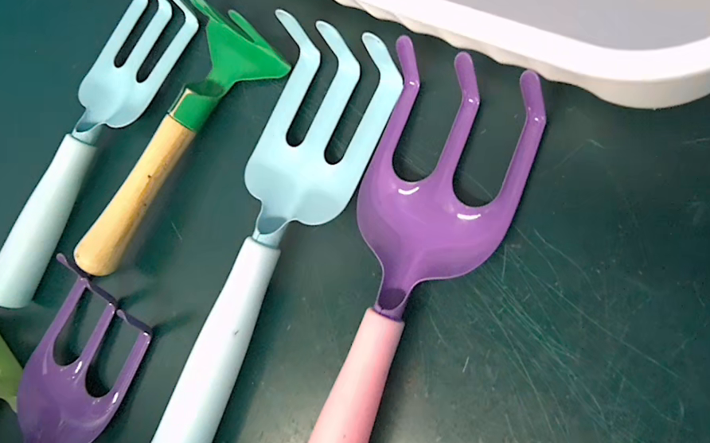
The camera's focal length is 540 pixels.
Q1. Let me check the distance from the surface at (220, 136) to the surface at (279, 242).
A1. approx 7.7 centimetres

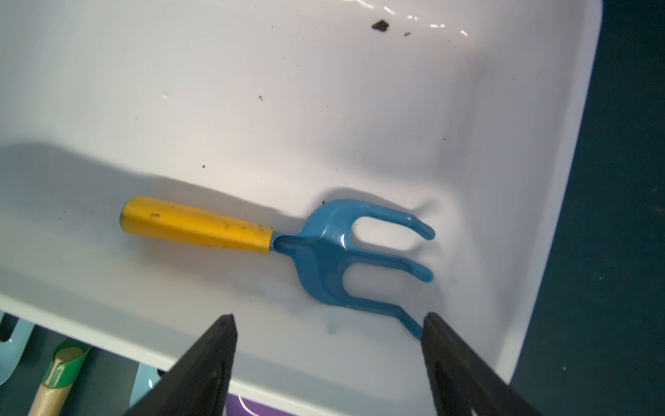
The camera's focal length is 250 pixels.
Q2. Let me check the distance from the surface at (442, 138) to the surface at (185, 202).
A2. approx 19.4 centimetres

